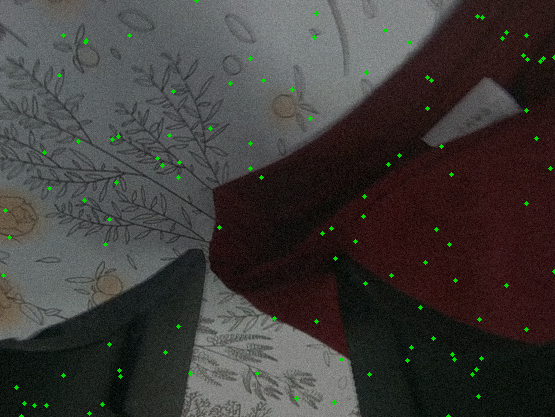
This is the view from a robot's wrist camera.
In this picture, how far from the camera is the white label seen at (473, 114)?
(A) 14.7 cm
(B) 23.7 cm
A
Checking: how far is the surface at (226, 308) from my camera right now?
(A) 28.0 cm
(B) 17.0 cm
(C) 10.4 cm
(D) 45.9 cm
B
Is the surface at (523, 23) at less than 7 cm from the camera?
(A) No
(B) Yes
A
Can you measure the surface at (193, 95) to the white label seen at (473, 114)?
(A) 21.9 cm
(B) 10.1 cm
B
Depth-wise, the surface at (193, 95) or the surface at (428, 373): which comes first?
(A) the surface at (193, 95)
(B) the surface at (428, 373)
B
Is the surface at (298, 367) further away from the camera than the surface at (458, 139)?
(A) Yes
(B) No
A
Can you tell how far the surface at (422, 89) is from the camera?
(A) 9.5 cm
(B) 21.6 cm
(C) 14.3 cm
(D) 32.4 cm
C
